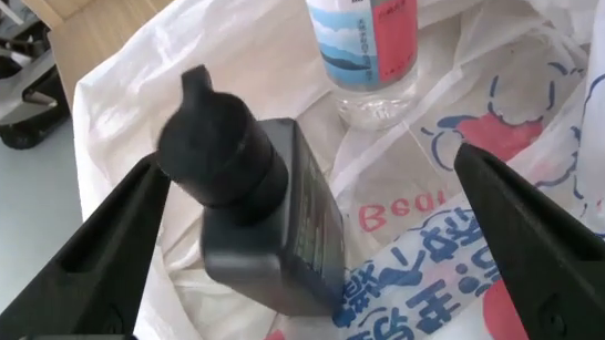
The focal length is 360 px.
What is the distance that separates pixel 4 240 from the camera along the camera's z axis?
1.259m

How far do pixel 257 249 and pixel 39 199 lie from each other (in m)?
1.558

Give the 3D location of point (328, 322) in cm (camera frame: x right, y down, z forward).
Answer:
(1.4, 8.1, 19.0)

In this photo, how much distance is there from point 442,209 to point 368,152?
0.195 feet

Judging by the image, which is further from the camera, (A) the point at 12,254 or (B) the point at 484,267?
(A) the point at 12,254

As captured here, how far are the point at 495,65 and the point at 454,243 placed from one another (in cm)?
13.3

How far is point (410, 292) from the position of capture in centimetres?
18.0

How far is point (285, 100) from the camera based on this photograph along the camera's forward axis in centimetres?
25.6

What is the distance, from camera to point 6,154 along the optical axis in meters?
1.509

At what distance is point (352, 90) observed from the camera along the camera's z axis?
21.4cm

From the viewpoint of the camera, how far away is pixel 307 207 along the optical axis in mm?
142

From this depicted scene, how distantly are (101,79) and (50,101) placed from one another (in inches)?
57.20

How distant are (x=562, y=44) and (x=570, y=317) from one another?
205 millimetres

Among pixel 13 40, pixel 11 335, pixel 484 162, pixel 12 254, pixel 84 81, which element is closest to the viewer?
pixel 11 335

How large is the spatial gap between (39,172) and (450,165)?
5.398 feet

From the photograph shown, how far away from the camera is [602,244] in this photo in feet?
0.263

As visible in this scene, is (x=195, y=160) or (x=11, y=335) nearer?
(x=11, y=335)

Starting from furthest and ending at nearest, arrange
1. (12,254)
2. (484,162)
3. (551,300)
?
1. (12,254)
2. (484,162)
3. (551,300)

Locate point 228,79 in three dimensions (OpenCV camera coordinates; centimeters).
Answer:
(-4.9, -6.0, 23.8)

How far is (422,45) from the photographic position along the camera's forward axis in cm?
25.8

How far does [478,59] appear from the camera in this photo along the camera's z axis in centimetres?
25.3

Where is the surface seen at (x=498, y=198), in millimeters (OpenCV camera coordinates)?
(53, 8, 101)

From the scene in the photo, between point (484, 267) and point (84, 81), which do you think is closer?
point (484, 267)
